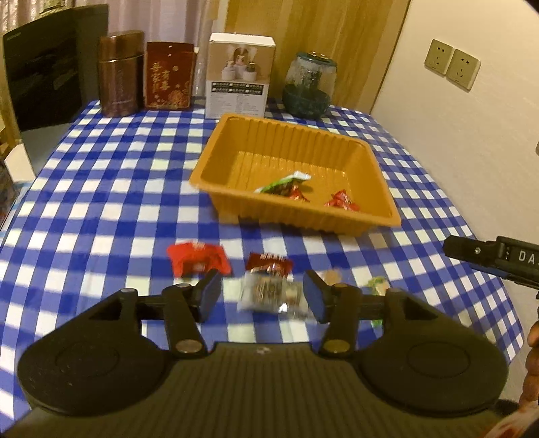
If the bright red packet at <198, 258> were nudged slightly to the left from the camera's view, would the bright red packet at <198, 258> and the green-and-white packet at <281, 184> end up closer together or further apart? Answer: further apart
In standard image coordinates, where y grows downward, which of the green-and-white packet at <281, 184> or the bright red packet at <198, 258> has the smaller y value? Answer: the green-and-white packet
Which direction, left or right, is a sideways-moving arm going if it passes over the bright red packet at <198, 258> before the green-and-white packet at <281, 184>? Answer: right
